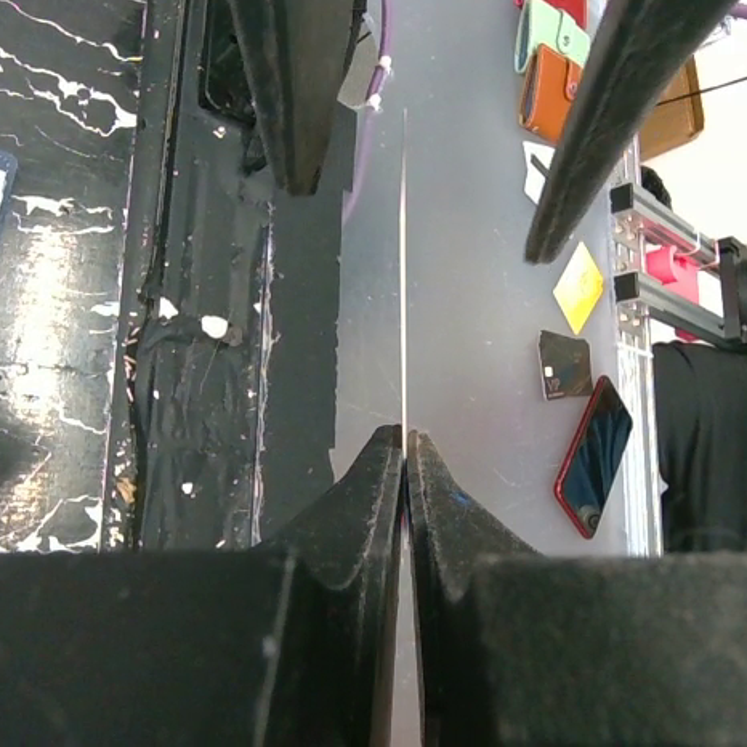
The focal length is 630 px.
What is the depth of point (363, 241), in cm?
44.6
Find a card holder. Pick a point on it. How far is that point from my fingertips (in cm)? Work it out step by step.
Where the fingertips would meet: pixel (403, 444), depth ~ 14.9 cm
Card holder: pixel (553, 74), depth ~ 61.6 cm
Forward = object depth - fingertip depth = 61.6 - 14.9 = 46.7 cm
Right of the fingertips ~ 14.2 cm
Down from the fingertips ~ -30.7 cm
Straight-line distance = sqrt(forward**2 + right**2 + down**2) = sqrt(46.7**2 + 14.2**2 + (-30.7)**2) = 57.7 cm
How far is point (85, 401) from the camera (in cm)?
30.4
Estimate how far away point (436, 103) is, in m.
0.525
